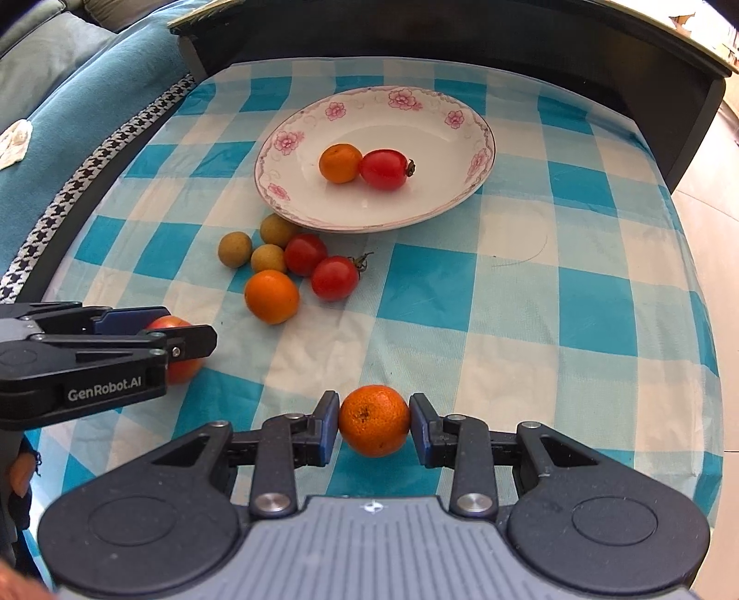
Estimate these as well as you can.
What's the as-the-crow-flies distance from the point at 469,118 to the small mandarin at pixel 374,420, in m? about 0.245 metres
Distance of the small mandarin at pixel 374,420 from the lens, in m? about 0.129 metres
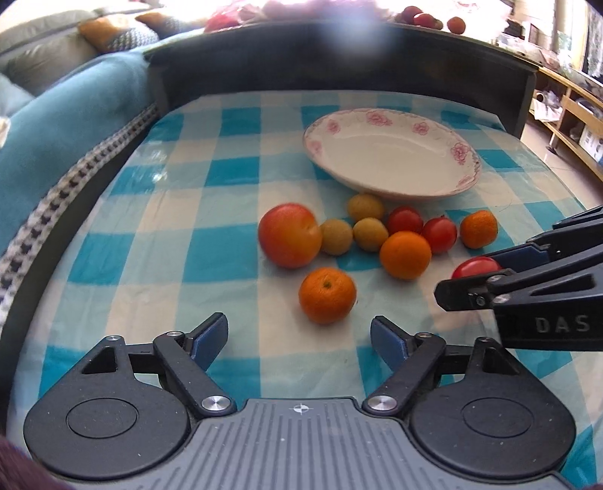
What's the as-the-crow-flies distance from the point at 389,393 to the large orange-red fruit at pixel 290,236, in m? about 0.125 metres
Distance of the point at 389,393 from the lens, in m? about 0.065 metres
